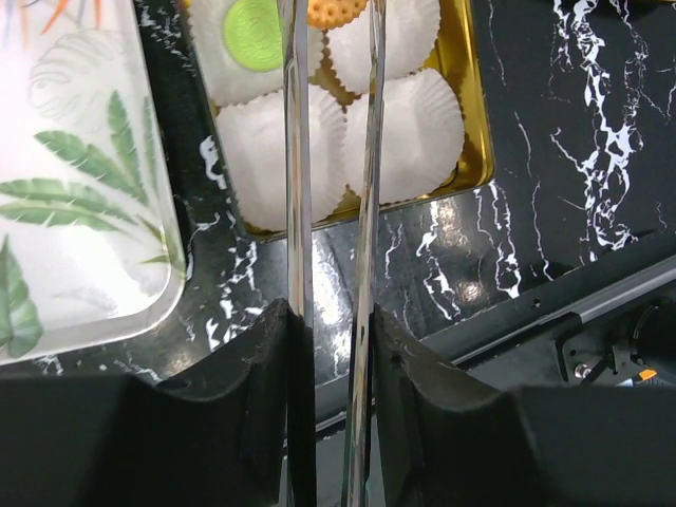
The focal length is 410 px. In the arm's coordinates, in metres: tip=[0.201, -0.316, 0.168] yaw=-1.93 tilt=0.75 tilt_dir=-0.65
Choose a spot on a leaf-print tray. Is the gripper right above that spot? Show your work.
Leaf-print tray: pixel (92, 266)
Where the gripper would land: (281, 252)
Gap right in the picture ~ -0.123 m
Gap up in the picture ~ -0.007 m
Picture right, in the arm's axes = (cos(yaw), sin(yaw)) = (cos(-1.93), sin(-1.93)) = (-0.352, -0.936)
Picture up, in the arm's axes = (-sin(yaw), cos(yaw)) = (0.936, -0.352)
Move = gap right * picture right + gap up * picture up = -0.123 * (-0.352, -0.936) + (-0.007) * (0.936, -0.352) = (0.037, 0.118) m
New position = tip + move = (0.201, -0.316) + (0.037, 0.118) = (0.238, -0.198) m
Length of the move = sqrt(0.037**2 + 0.118**2) = 0.124 m
Lined up (within 0.02 m)? 0.124 >= 0.02, so no
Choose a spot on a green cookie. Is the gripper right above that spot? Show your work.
Green cookie: pixel (251, 34)
Where the gripper would land: (281, 252)
Gap right in the picture ~ -0.020 m
Gap up in the picture ~ 0.141 m
Picture right, in the arm's axes = (cos(yaw), sin(yaw)) = (cos(-1.93), sin(-1.93)) = (-0.352, -0.936)
Picture up, in the arm's axes = (-sin(yaw), cos(yaw)) = (0.936, -0.352)
Move = gap right * picture right + gap up * picture up = -0.020 * (-0.352, -0.936) + 0.141 * (0.936, -0.352) = (0.139, -0.031) m
New position = tip + move = (0.201, -0.316) + (0.139, -0.031) = (0.340, -0.347) m
Length of the move = sqrt(0.139**2 + (-0.031)**2) = 0.142 m
Lined up (within 0.02 m)? 0.142 >= 0.02, so no
